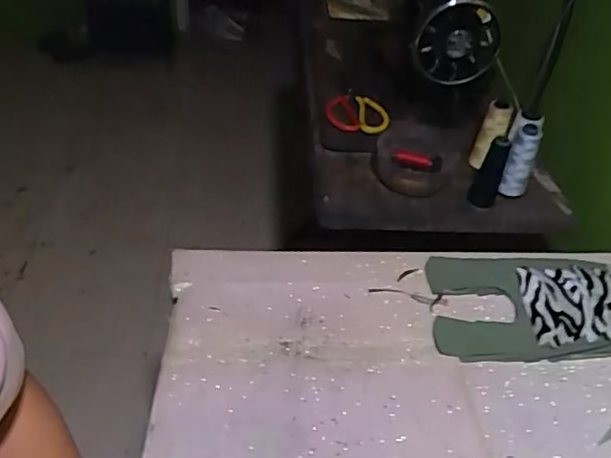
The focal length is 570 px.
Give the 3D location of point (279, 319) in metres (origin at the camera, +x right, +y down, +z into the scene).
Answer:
(-0.030, 0.106, 0.668)

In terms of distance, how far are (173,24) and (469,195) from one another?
179.7 cm

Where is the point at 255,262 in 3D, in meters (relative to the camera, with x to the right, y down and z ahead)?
(-0.063, 0.043, 0.729)

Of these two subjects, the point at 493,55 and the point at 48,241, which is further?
the point at 48,241

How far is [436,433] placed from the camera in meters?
0.578

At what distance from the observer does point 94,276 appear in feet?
5.534

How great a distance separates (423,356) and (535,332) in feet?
0.460

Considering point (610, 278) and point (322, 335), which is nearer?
point (322, 335)

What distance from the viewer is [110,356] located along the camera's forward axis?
1.506m

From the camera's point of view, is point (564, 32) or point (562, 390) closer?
point (562, 390)

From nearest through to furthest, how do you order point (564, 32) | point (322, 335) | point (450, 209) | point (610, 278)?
point (322, 335) < point (610, 278) < point (450, 209) < point (564, 32)

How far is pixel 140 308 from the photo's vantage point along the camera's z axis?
1.588m

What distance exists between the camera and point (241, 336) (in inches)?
25.68

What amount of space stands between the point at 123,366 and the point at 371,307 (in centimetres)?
100.7

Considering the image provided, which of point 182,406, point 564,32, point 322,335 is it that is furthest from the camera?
point 564,32

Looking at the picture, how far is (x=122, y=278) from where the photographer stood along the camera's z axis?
1.711 meters

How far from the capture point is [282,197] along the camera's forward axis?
166.0cm

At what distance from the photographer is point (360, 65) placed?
1124mm

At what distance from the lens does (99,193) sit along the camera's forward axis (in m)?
1.912

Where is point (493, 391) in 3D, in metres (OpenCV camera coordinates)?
(0.203, 0.175, 0.618)

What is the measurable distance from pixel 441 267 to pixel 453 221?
14.9cm

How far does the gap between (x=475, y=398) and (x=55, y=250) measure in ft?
4.791

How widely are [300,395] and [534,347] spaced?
0.280m
